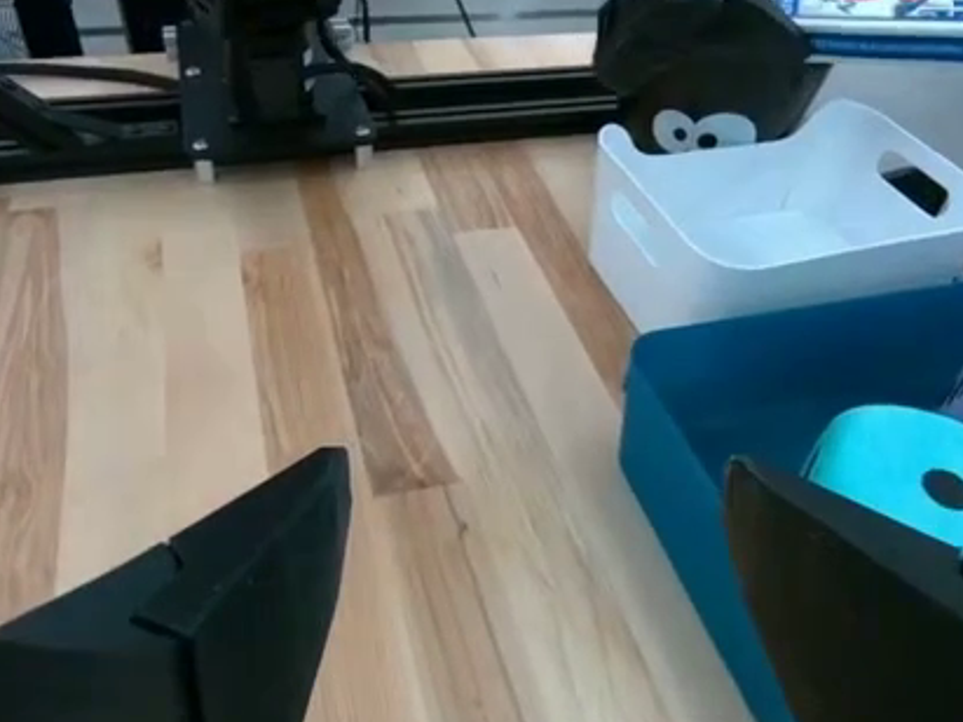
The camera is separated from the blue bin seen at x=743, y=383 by 15 inches.
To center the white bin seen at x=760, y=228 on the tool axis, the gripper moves 7 inches to the right and 2 inches down.
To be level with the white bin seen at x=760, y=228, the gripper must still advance 16 inches.
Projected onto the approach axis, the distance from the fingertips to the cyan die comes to 6 inches.
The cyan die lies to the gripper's right.
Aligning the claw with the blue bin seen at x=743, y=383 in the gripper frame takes 5 inches to the right and 4 inches down.
